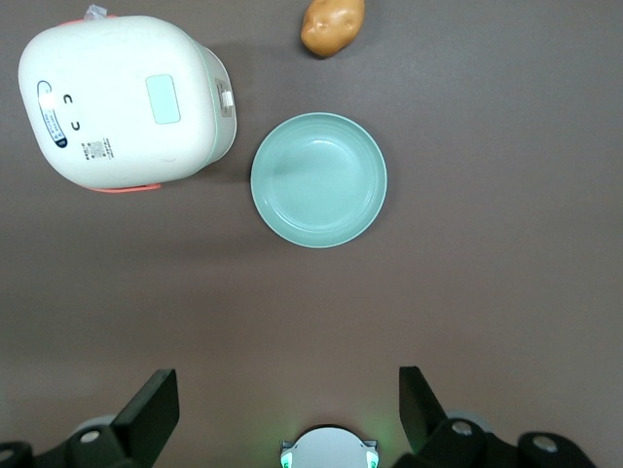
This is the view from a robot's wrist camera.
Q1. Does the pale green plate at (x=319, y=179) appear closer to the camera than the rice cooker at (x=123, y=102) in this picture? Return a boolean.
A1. False

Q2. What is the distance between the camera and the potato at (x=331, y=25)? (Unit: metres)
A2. It's about 0.46 metres away.

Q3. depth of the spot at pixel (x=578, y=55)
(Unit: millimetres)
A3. Around 507 millimetres.

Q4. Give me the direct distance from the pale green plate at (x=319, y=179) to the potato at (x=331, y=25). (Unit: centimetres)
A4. Estimated: 20 centimetres.

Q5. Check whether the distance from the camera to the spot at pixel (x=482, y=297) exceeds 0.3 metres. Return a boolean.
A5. True

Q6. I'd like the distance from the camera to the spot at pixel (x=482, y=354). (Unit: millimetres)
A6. Estimated at 648 millimetres.

